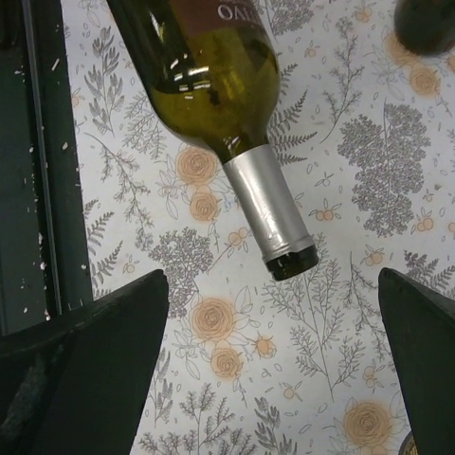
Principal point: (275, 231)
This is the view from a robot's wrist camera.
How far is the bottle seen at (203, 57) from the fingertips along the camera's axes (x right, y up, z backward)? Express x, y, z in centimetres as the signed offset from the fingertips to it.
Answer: -3.2, 10.0, -2.2
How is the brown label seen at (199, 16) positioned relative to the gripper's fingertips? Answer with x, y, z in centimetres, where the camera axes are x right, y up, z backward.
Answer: -3.4, 11.9, -2.1
